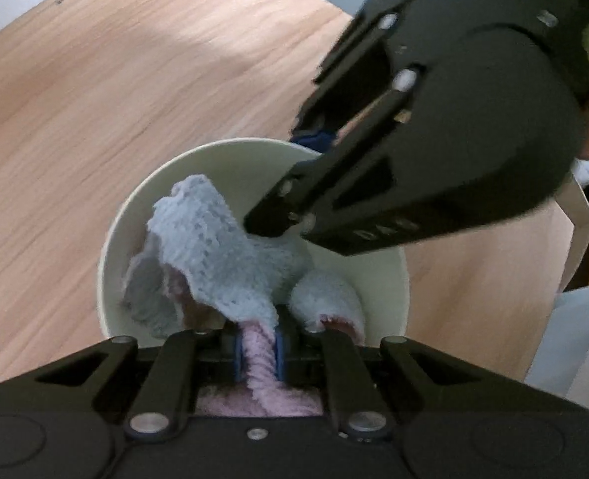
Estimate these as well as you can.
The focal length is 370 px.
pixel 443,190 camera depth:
0.062 metres
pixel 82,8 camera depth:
0.227 metres
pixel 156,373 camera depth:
0.074 metres
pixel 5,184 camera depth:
0.176 metres
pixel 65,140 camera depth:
0.194 metres
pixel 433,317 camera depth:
0.215 metres
